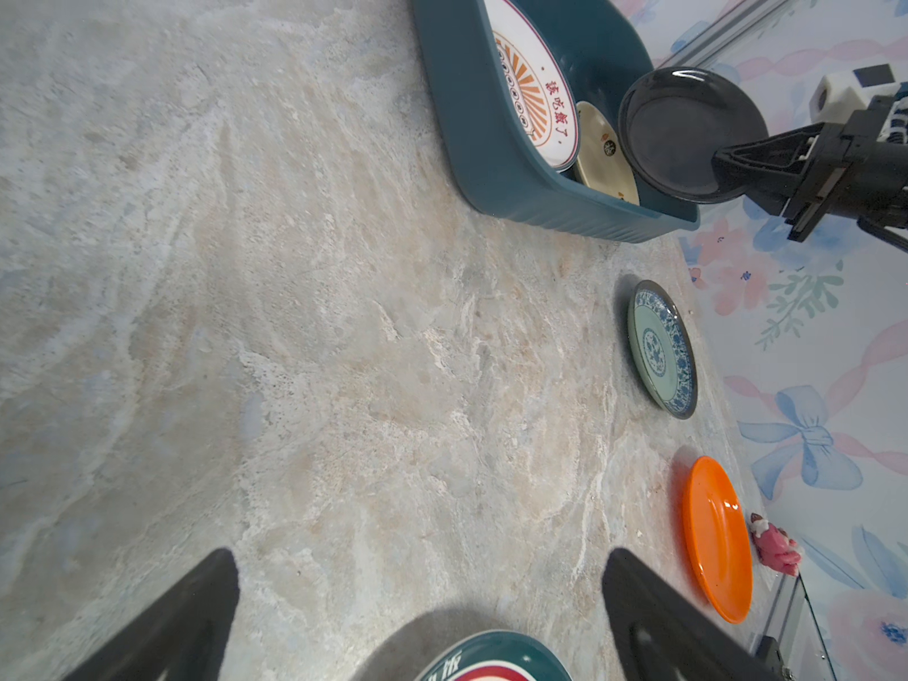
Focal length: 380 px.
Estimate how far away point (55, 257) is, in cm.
14.1
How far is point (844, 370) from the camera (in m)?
0.525
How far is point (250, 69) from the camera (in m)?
0.207
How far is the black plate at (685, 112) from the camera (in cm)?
37.7
